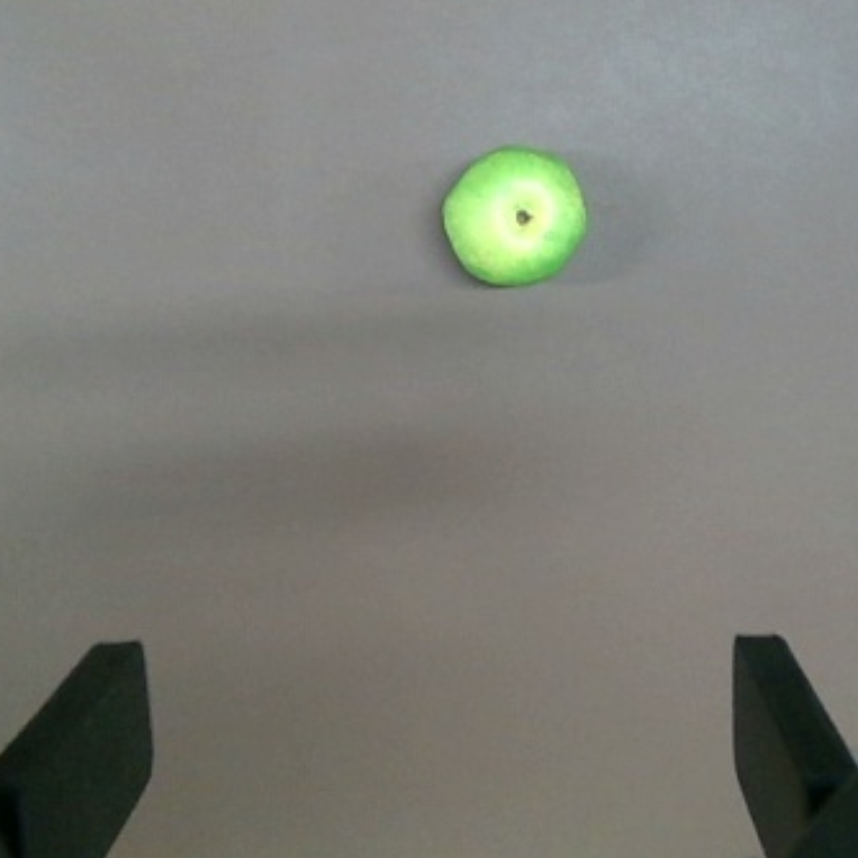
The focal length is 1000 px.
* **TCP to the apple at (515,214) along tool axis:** 14.6 inches
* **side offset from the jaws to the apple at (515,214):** right by 0.7 inches
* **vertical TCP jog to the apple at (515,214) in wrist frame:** up by 2.3 inches
